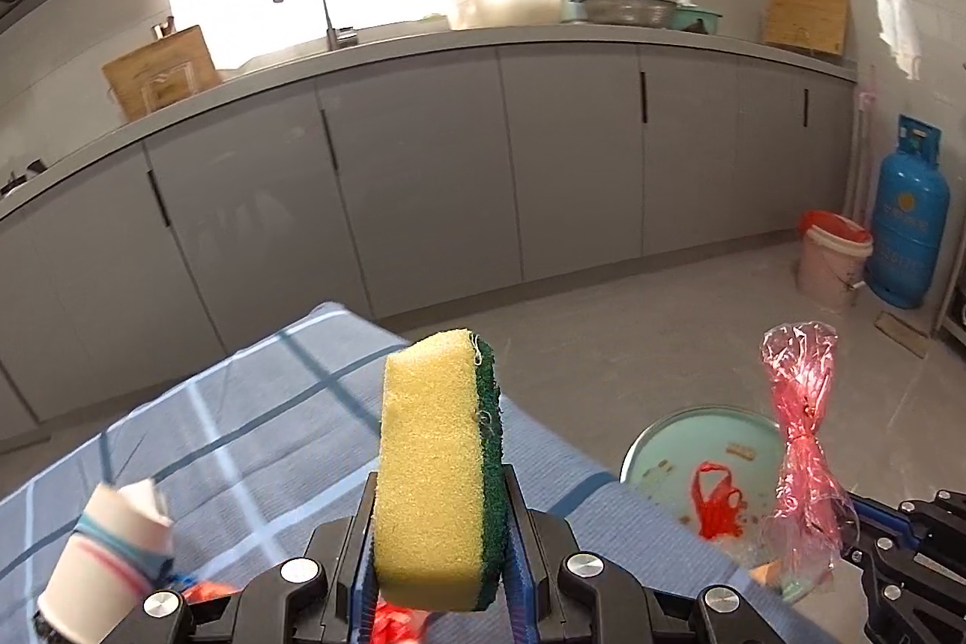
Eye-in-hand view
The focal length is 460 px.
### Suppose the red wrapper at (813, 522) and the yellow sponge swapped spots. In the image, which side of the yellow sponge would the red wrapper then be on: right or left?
left

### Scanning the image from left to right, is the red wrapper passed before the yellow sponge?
no

